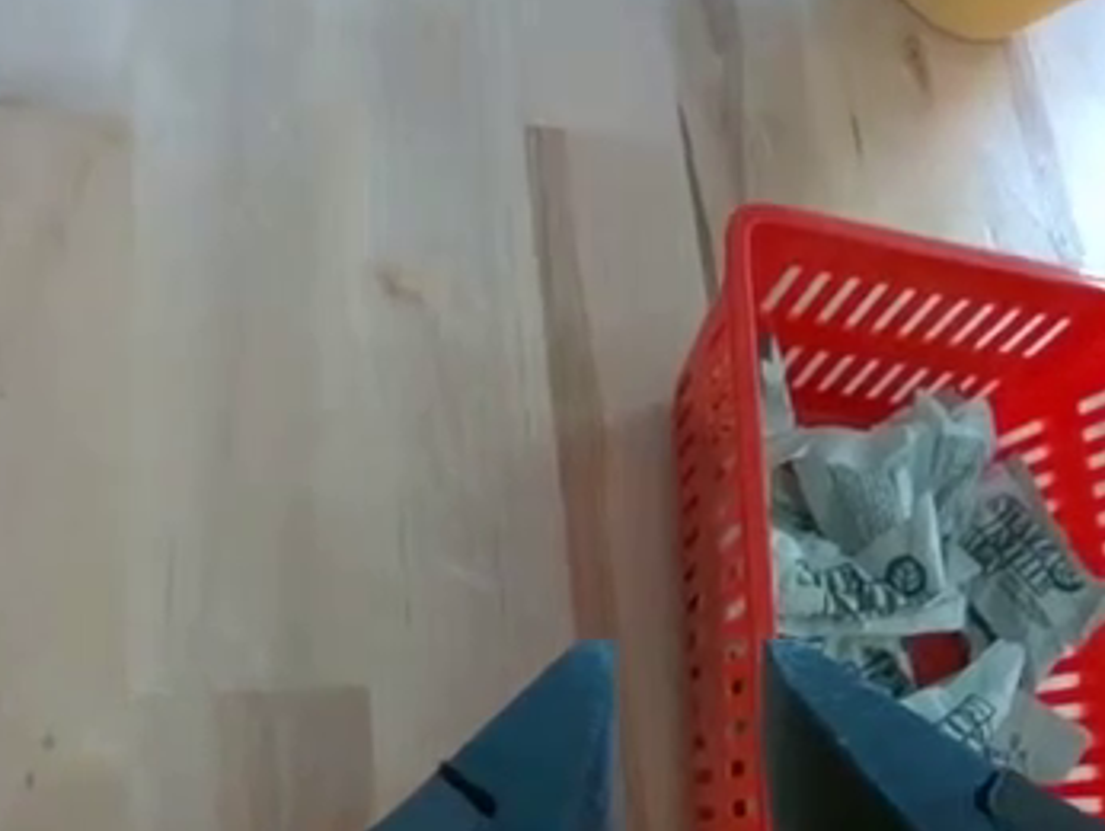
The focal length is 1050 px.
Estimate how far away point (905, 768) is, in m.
0.077
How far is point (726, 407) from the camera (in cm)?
19.7
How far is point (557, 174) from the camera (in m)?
0.254
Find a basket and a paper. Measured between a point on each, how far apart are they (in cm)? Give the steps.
Basket: pixel (899, 314), depth ≈ 22.7 cm
Paper: pixel (1042, 602), depth ≈ 23.5 cm
Offset across the image ≈ 7.2 cm
Depth offset = 23.5 − 22.7 = 0.8 cm
Straight-line distance = √(offset across the image² + depth offset²) = √(7.2² + 0.8²) = 7.2 cm
